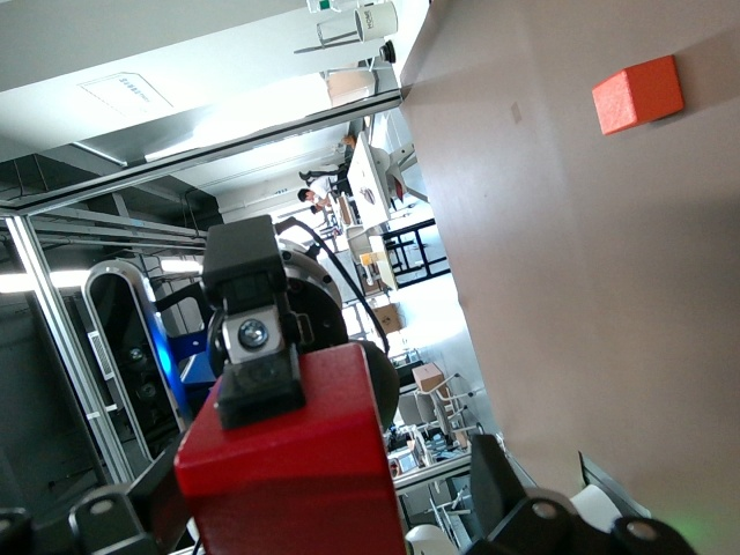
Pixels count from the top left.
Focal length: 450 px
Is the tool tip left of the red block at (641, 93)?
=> Yes
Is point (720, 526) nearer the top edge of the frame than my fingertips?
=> No
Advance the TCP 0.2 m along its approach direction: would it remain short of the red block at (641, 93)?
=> Yes
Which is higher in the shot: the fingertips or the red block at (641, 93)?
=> The red block at (641, 93)
